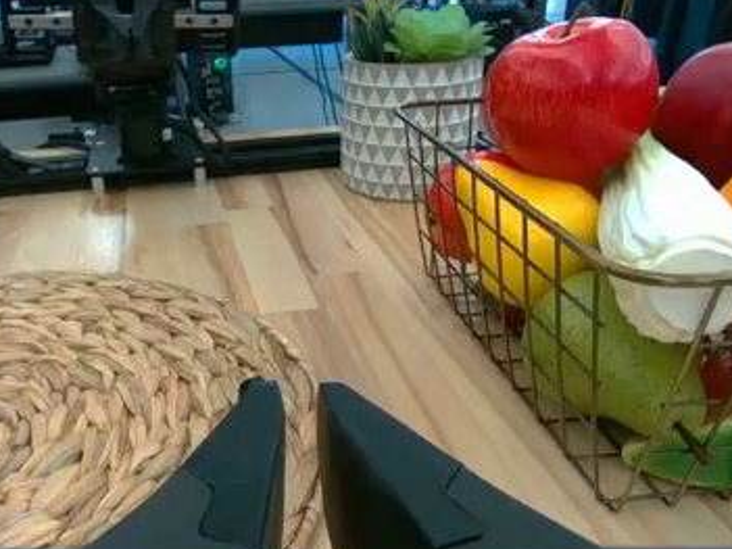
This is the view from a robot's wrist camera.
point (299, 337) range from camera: 0.430 metres.
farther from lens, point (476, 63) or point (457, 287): Point (476, 63).
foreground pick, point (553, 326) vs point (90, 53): Point (553, 326).
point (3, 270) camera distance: 0.499 metres.
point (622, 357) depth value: 0.313 metres.
